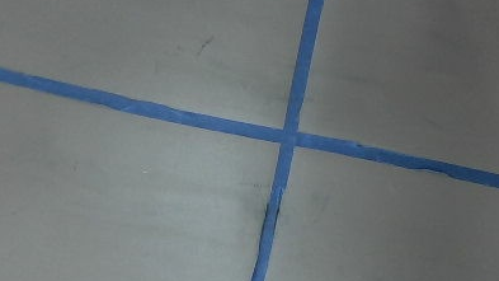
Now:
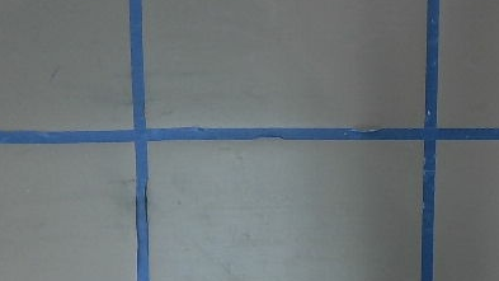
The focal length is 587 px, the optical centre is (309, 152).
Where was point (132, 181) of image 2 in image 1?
[267, 186]
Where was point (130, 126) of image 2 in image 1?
[279, 125]
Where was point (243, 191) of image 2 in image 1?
[389, 224]
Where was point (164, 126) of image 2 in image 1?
[318, 133]
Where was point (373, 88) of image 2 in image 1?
out of view
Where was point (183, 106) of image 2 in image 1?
[346, 115]
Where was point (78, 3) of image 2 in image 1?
out of view
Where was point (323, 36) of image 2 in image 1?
out of view
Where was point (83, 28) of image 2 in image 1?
[250, 0]
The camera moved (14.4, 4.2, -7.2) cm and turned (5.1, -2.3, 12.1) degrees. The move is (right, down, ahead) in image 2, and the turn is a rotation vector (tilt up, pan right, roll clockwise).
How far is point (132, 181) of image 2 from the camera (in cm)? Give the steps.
Match in image 1: (267, 186)
Lens distortion: small
Without the rotation = (267, 186) rotated by (-5.1, 2.3, -12.1) degrees = (304, 244)
Shift in x = 304 - 132 = 172 px
Pixels from centre = 304 - 309 = -5 px
Depth = (focal length * move right - pixels from centre * move ahead) / shift = (587 * 14.4 - (-5) * (-7.2)) / 172 = (8452.8 - 36) / 172 = 8416.8 / 172 = 48.9 cm
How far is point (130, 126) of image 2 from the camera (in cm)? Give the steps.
Match in image 1: (279, 125)
Lens distortion: small
Without the rotation = (279, 125) rotated by (-5.1, 2.3, -12.1) degrees = (303, 181)
Shift in x = 303 - 130 = 173 px
Pixels from centre = 303 - 309 = -6 px
Depth = (focal length * move right - pixels from centre * move ahead) / shift = (587 * 14.4 - (-6) * (-7.2)) / 173 = (8452.8 - 43.2) / 173 = 8409.6 / 173 = 48.6 cm
